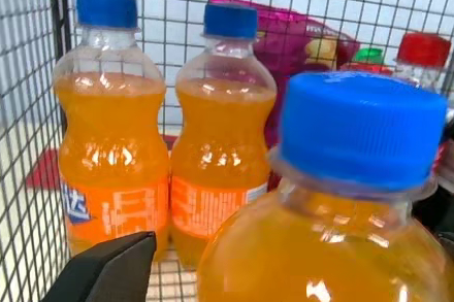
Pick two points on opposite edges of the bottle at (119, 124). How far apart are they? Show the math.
Real size ≈ 5.1 cm
Endpoints: (67, 127), (156, 122)
Apparent size = sqrt((156 - 67)^2 + (127 - 122)^2) = 89 px
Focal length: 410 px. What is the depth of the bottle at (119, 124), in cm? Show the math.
Distance from the camera = focal length * real size / apparent size = 410 * 5.1 / 89 = 23.5 cm
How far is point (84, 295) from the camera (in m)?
0.065
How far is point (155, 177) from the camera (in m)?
0.247
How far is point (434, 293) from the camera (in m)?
0.076
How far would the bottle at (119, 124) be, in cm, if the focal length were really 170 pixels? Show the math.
Distance from the camera = focal length * real size / apparent size = 170 * 5.1 / 89 = 9.7 cm
